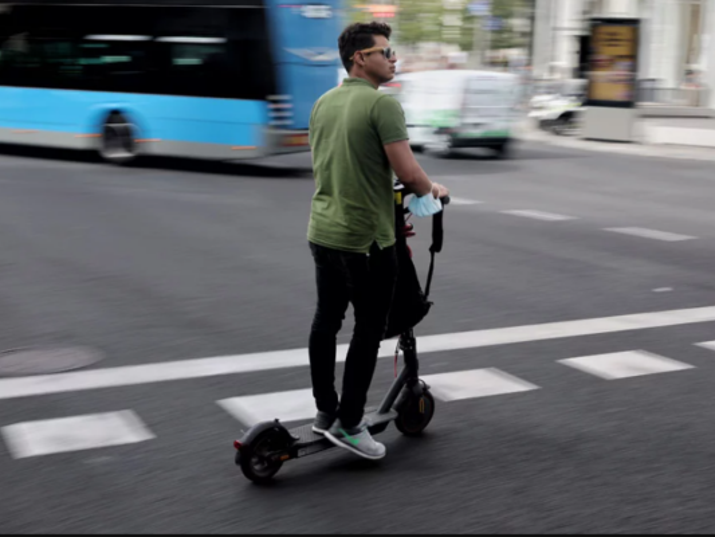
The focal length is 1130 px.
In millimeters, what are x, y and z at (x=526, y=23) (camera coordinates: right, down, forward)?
(7317, -10599, 49030)

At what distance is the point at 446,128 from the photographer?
69.1 feet

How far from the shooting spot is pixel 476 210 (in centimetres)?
1371

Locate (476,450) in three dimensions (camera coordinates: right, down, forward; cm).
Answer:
(51, 78, 485)

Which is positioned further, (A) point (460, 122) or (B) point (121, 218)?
(A) point (460, 122)

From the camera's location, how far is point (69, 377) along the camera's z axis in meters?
6.08

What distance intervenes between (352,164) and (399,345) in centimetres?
92

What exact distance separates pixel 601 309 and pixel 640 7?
3369 cm

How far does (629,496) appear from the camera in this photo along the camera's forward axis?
426 cm

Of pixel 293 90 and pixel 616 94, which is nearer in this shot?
pixel 293 90

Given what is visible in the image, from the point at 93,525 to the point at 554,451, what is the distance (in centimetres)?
198

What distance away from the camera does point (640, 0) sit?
39.3 metres

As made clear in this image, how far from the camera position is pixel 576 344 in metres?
6.96

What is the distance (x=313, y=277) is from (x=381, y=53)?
15.9 feet

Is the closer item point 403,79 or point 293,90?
point 293,90

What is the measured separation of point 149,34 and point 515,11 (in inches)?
1322

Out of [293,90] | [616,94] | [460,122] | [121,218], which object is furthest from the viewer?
[616,94]

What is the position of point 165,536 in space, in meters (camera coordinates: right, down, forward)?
(-0.65, 0.91, 3.85)

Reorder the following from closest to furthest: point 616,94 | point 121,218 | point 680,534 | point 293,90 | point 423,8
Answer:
point 680,534 → point 121,218 → point 293,90 → point 616,94 → point 423,8

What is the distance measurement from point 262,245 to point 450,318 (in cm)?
340

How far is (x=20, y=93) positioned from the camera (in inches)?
757

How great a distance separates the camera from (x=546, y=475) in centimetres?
451

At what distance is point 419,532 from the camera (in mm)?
3886
